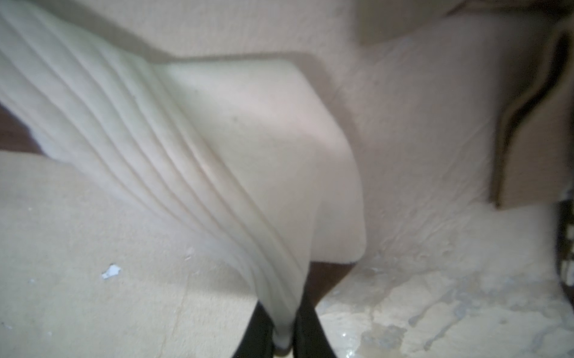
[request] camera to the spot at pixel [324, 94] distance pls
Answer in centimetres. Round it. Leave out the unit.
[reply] 8
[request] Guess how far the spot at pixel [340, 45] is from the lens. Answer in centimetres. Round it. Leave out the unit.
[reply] 7
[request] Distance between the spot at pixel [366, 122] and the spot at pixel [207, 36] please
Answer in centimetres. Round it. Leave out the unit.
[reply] 7
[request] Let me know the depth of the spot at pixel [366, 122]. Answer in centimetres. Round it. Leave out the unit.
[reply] 8
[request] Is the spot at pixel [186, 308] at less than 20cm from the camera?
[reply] Yes
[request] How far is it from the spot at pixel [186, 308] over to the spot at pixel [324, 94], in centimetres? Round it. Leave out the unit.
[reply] 12
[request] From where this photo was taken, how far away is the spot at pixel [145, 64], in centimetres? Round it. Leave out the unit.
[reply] 7
